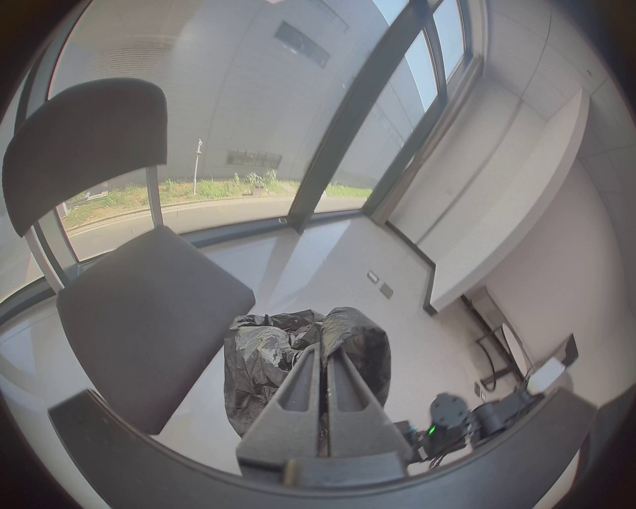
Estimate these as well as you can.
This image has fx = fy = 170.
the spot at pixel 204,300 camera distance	30.7 cm.
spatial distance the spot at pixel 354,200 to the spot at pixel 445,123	158.9 cm.
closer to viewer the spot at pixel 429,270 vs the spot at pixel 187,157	The spot at pixel 187,157.
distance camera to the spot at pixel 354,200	213.0 cm.
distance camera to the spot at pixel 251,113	61.7 cm.
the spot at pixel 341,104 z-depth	87.1 cm.
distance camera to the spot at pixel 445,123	147.1 cm.
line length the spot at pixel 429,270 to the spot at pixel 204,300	270.2 cm.
